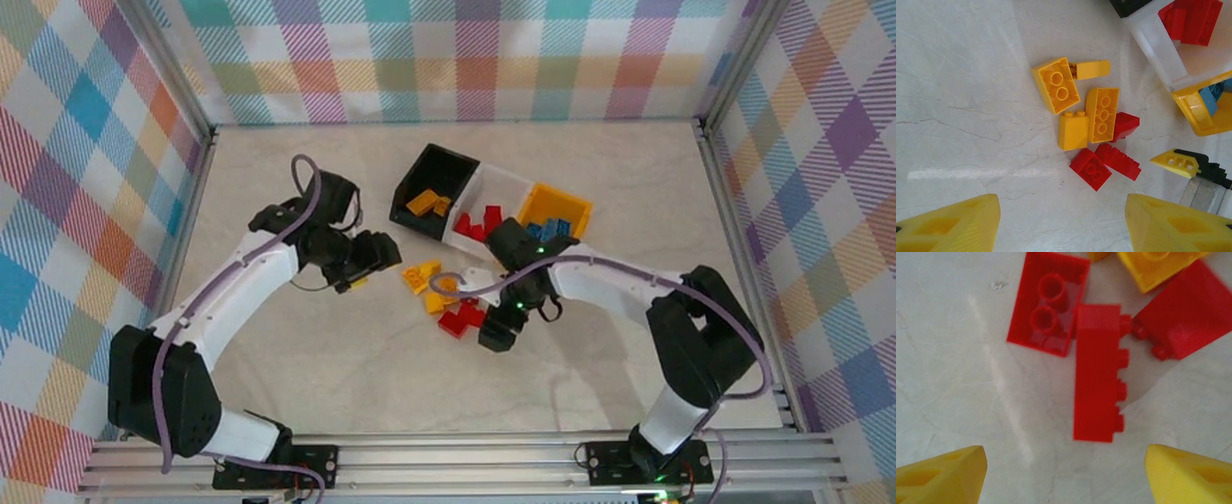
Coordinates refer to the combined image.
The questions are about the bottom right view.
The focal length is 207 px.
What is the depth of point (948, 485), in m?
0.065
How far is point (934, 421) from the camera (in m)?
0.144
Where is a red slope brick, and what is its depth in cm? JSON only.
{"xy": [1185, 310], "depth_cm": 8.9}
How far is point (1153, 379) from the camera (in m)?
0.120
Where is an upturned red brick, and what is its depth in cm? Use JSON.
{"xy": [1048, 302], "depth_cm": 10.2}
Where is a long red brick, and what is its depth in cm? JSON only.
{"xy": [1095, 373], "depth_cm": 9.3}
